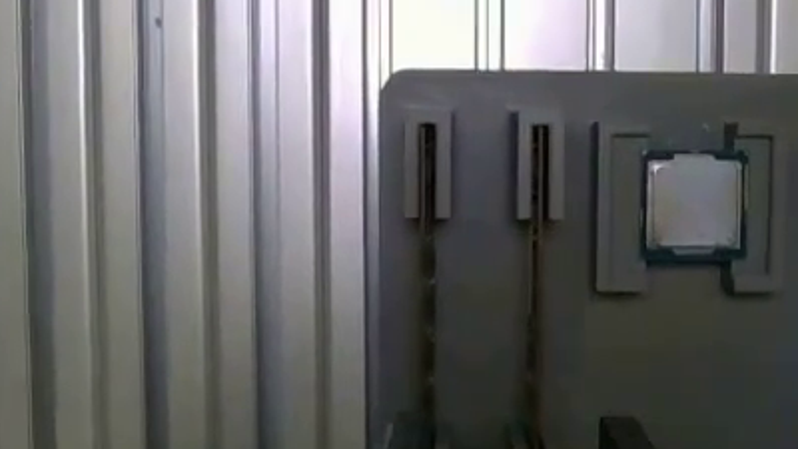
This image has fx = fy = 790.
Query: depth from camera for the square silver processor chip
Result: 0.261 meters
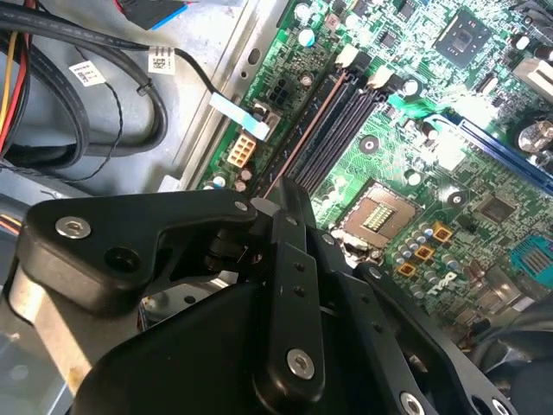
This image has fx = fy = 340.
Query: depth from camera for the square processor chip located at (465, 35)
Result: 0.180 meters
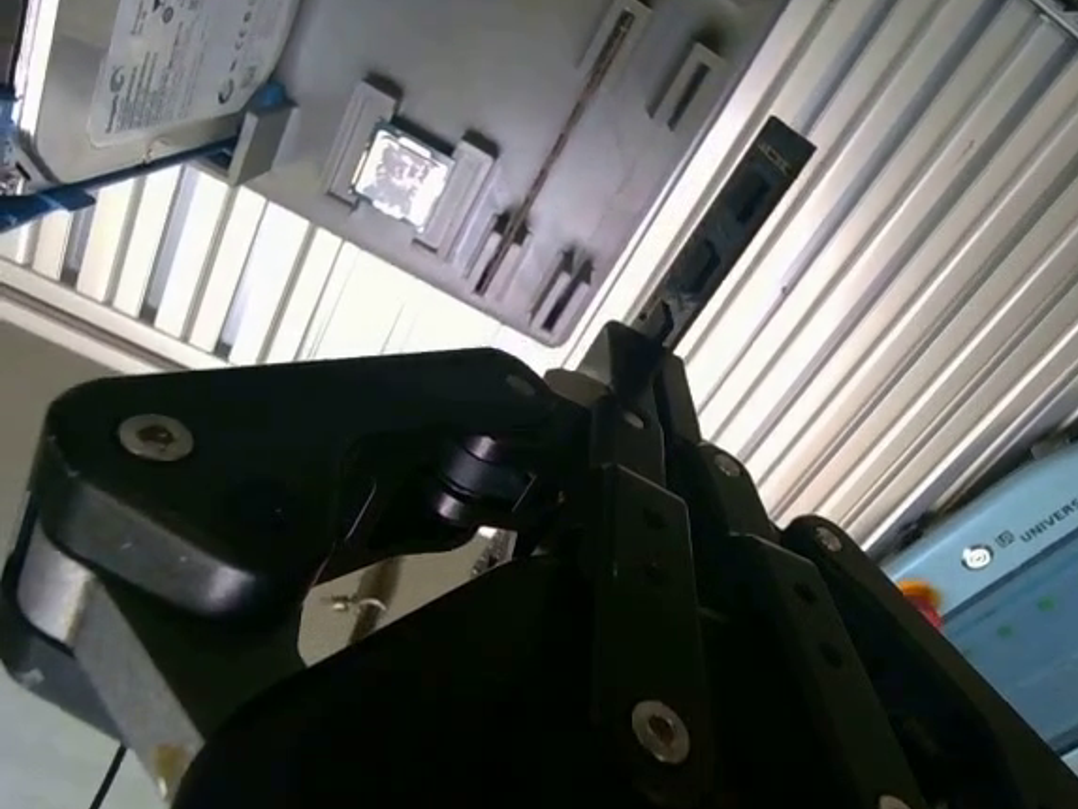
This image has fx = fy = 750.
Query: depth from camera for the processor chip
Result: 0.327 meters
